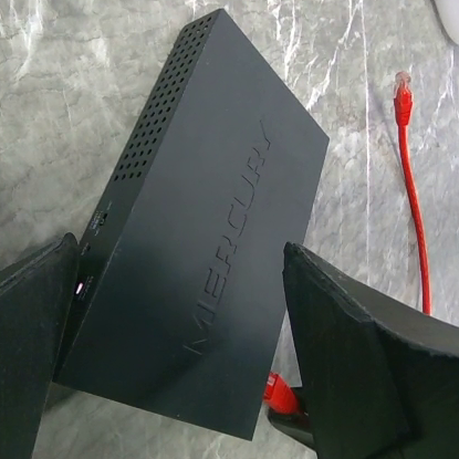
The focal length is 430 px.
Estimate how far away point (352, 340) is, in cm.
8.4
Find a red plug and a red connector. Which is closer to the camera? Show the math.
Red plug: pixel (280, 397), depth ≈ 21.3 cm
Red connector: pixel (403, 95), depth ≈ 35.8 cm
Comparison: 21.3 < 35.8
Closer to the camera: red plug
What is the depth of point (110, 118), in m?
0.173
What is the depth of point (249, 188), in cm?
19.1
